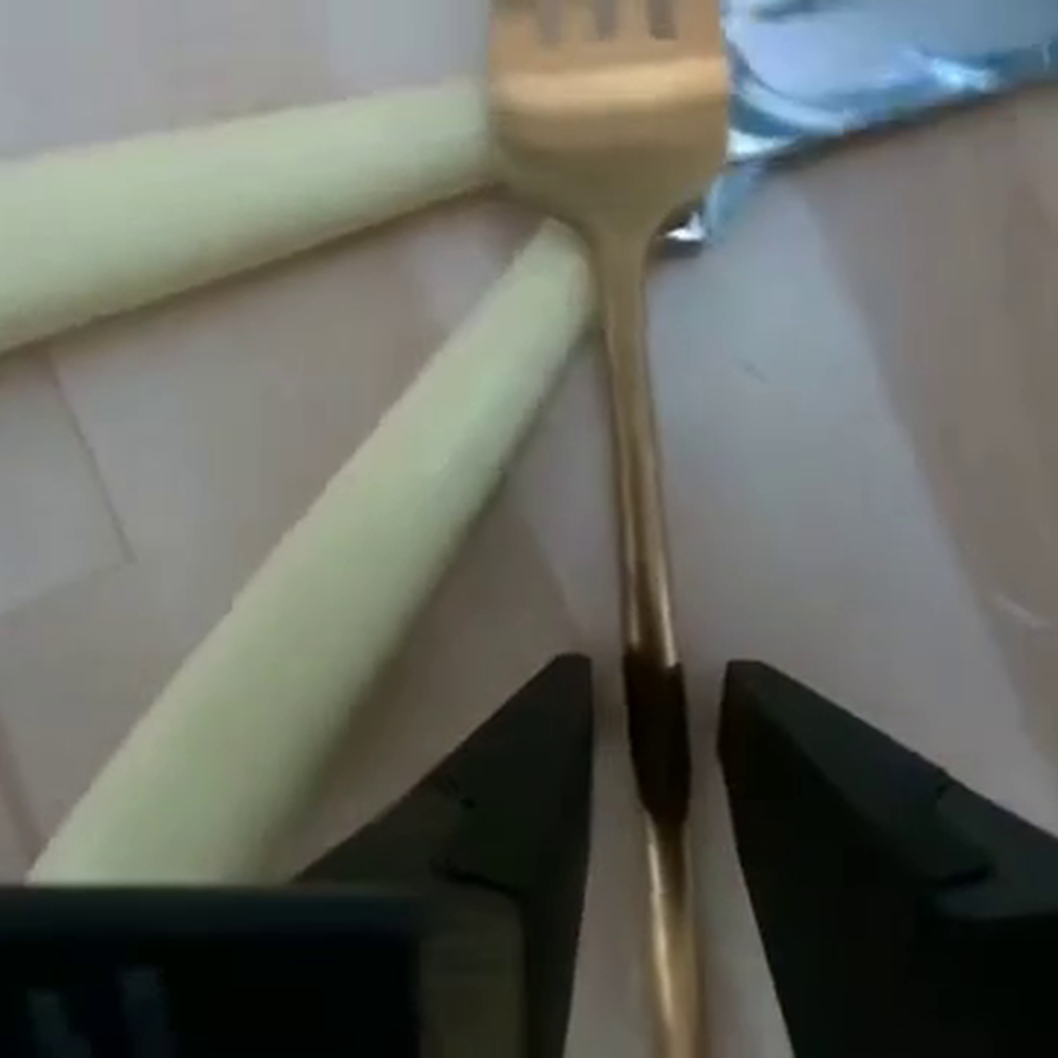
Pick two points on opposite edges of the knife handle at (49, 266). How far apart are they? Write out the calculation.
True size ≈ 1.6 cm
Opposite edges: (21, 164), (66, 328)
Size in the image = √((66 - 21)² + (328 - 164)²) = 170 px
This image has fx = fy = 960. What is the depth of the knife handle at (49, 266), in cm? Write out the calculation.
Distance = focal length · true size / size in the image = 960 · 1.6 / 170 = 9.0 cm
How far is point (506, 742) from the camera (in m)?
0.081
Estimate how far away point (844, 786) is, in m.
0.073
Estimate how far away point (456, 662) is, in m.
0.097
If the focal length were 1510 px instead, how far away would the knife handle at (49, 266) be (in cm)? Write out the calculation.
Distance = focal length · true size / size in the image = 1510 · 1.6 / 170 = 14.2 cm
